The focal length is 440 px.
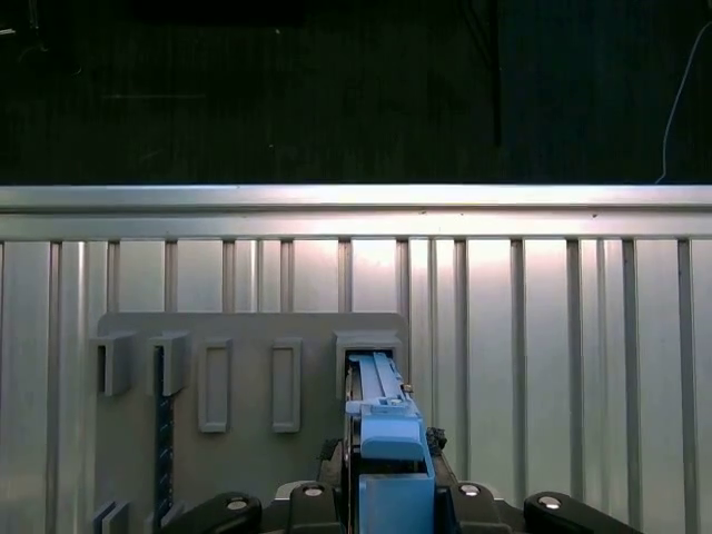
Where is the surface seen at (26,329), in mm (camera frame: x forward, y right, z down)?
(295, -222, 38)

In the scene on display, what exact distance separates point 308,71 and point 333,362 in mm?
1011

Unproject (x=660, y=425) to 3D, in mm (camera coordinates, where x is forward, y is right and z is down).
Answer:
(303, 213, 106)

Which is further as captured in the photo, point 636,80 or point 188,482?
point 636,80

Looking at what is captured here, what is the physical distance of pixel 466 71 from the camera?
1.13 metres

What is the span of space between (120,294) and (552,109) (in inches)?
45.95

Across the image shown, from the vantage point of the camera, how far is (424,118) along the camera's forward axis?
3.685ft

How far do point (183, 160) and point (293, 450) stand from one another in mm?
990

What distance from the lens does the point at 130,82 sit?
43.54 inches

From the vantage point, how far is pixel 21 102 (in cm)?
110.1

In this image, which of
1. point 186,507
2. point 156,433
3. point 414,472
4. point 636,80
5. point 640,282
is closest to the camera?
point 414,472

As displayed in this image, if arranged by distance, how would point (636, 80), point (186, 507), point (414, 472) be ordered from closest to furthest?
1. point (414, 472)
2. point (186, 507)
3. point (636, 80)

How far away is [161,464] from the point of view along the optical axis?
271mm

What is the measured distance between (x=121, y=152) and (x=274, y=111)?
39.8 cm

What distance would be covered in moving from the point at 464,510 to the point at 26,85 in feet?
4.65

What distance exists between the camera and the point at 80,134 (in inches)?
43.41

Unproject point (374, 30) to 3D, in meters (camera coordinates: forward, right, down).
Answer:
(1.127, 0.051, -0.625)

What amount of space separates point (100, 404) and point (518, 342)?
284mm

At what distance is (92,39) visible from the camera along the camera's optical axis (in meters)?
1.11

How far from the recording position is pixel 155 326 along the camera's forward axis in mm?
290

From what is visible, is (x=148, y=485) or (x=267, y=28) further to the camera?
(x=267, y=28)

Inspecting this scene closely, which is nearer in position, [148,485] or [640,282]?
[148,485]

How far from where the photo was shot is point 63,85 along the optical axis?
43.43 inches
